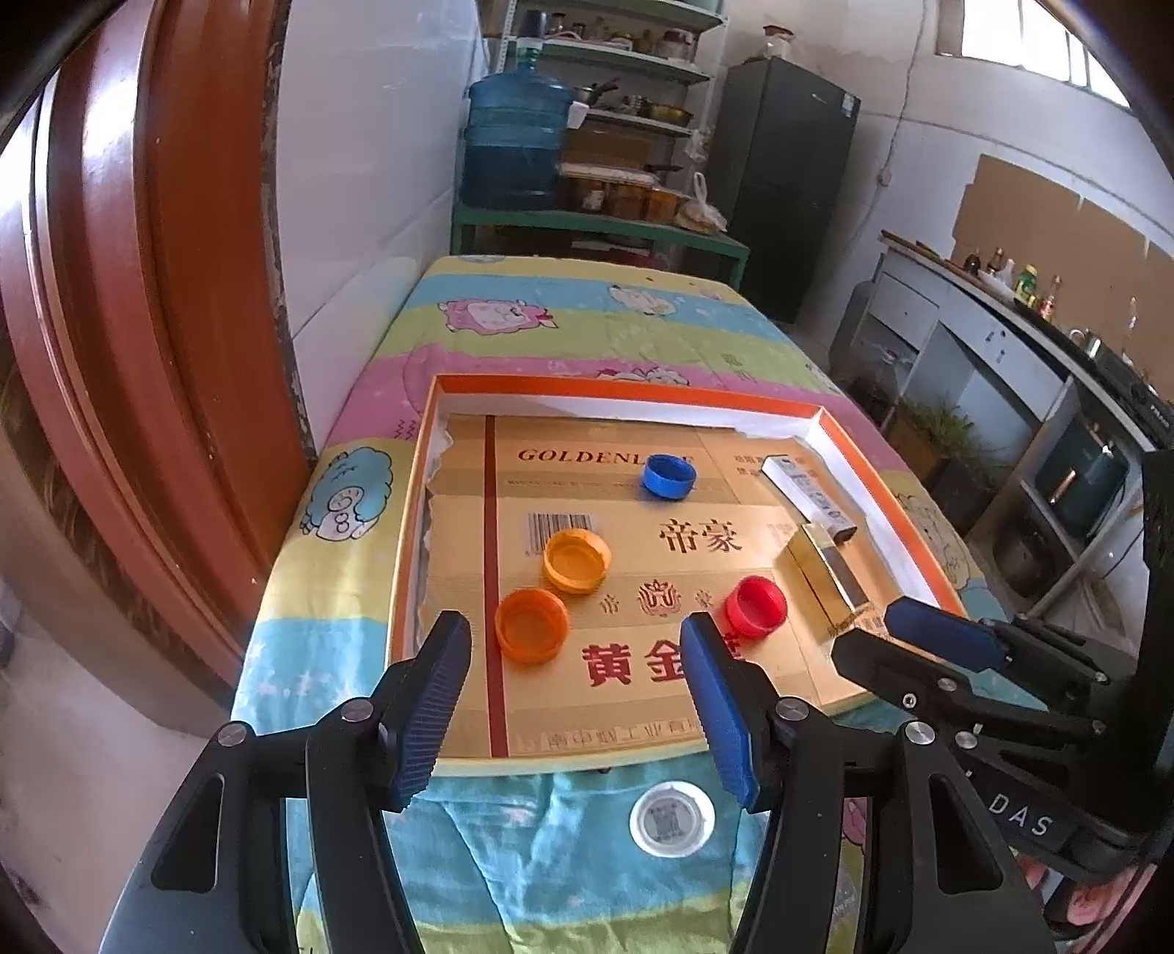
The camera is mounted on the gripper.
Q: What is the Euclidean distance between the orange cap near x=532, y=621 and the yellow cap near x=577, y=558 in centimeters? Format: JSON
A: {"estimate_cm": 3.9}
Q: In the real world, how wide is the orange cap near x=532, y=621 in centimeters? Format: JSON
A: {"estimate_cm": 3.0}
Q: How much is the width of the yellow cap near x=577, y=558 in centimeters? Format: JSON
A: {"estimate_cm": 3.0}
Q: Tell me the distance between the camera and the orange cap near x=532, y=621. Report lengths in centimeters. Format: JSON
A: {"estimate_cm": 18.4}
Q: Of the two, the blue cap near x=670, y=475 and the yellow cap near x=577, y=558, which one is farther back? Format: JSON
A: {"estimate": "blue cap"}
